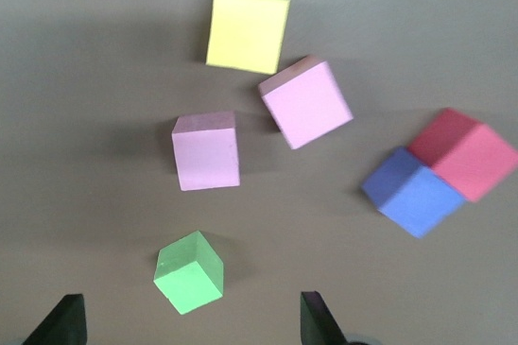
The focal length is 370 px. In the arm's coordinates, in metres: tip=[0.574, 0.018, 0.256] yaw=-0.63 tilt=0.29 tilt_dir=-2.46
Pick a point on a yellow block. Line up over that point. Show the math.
Yellow block: at (248, 22)
Spot straight below the gripper: (220, 145)
Offset right in the image ≈ 0.024 m
Offset up in the image ≈ 0.110 m
Image right, in the arm's axes = (cos(yaw), sin(yaw)) = (cos(-0.63), sin(-0.63)) = (0.808, -0.589)
Image up, in the arm's axes = (-sin(yaw), cos(yaw)) = (0.589, 0.808)
Move = offset right · image right + offset up · image up = 0.024 · (0.808, -0.589) + 0.110 · (0.589, 0.808) = (0.084, 0.075) m
Goal = tip + move = (0.574, 0.018) + (0.084, 0.075) = (0.658, 0.093) m
Length of the move = √(0.084² + 0.075²) = 0.113 m
Already lined up (within 0.02 m)? 0.113 ≥ 0.02, so no
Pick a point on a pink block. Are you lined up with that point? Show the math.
Pink block: at (302, 97)
Spot straight below the gripper: (220, 145)
Offset right in the image ≈ 0.074 m
Offset up in the image ≈ 0.046 m
Image right, in the arm's axes = (cos(yaw), sin(yaw)) = (cos(-0.63), sin(-0.63)) = (0.808, -0.589)
Image up, in the arm's axes = (-sin(yaw), cos(yaw)) = (0.589, 0.808)
Move = offset right · image right + offset up · image up = 0.074 · (0.808, -0.589) + 0.046 · (0.589, 0.808) = (0.087, -0.006) m
Goal = tip + move = (0.574, 0.018) + (0.087, -0.006) = (0.661, 0.012) m
Length of the move = √(0.087² + (-0.006)²) = 0.087 m
Lined up (within 0.02 m)? 0.087 ≥ 0.02, so no
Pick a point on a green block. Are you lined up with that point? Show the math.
Green block: at (189, 276)
Spot straight below the gripper: (220, 145)
Offset right in the image ≈ -0.036 m
Offset up in the image ≈ -0.160 m
Image right, in the arm's axes = (cos(yaw), sin(yaw)) = (cos(-0.63), sin(-0.63)) = (0.808, -0.589)
Image up, in the arm's axes = (-sin(yaw), cos(yaw)) = (0.589, 0.808)
Move = offset right · image right + offset up · image up = -0.036 · (0.808, -0.589) + (-0.160) · (0.589, 0.808) = (-0.123, -0.108) m
Goal = tip + move = (0.574, 0.018) + (-0.123, -0.108) = (0.451, -0.090) m
Length of the move = √((-0.123)² + (-0.108)²) = 0.164 m
Lined up (within 0.02 m)? 0.164 ≥ 0.02, so no
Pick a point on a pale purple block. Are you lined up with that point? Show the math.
Pale purple block: at (203, 139)
Spot straight below the gripper: (220, 145)
Offset right in the image ≈ -0.016 m
Offset up in the image ≈ 0.005 m
Image right, in the arm's axes = (cos(yaw), sin(yaw)) = (cos(-0.63), sin(-0.63)) = (0.808, -0.589)
Image up, in the arm's axes = (-sin(yaw), cos(yaw)) = (0.589, 0.808)
Move = offset right · image right + offset up · image up = -0.016 · (0.808, -0.589) + 0.005 · (0.589, 0.808) = (-0.010, 0.013) m
Goal = tip + move = (0.574, 0.018) + (-0.010, 0.013) = (0.564, 0.031) m
Length of the move = √((-0.010)² + 0.013²) = 0.016 m
Lined up (within 0.02 m)? 0.016 < 0.02, so yes
